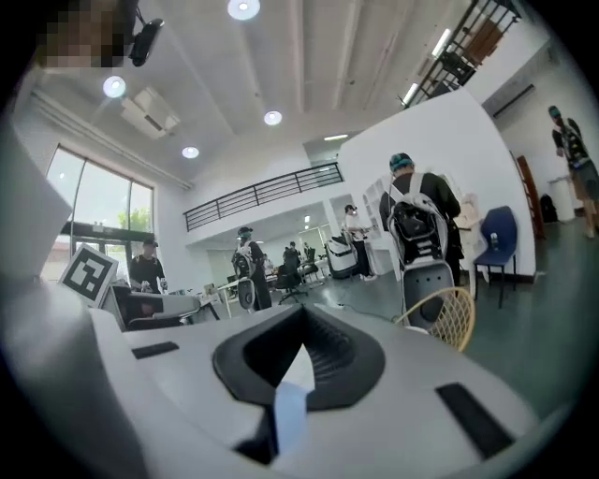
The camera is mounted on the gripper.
- Tell me the distance from the camera to the spot at pixel (188,217). Round it.
- It's 458 centimeters away.
- How far is the spot at pixel (416,144) from me, looking through this camera? Round it.
- The camera is 150 centimeters from the spot at pixel (416,144).
- How far does the camera sit from the spot at pixel (373,231)? Round it.
- The depth is 315 centimeters.
- How far does the spot at pixel (379,175) lie from the point of view of this shot? Round it.
- 261 centimeters.
- quick q: the spot at pixel (348,141) farther from cam than the spot at pixel (280,195)? Write 1 for yes and 0 for no.
- 0
- Estimate how far the spot at pixel (284,110) lies from the spot at pixel (379,175) in the physical scene. Round it.
- The distance is about 467 centimeters.
- Please give distance of the spot at pixel (188,217) from the spot at pixel (416,144). Round it.
- About 684 centimeters apart.
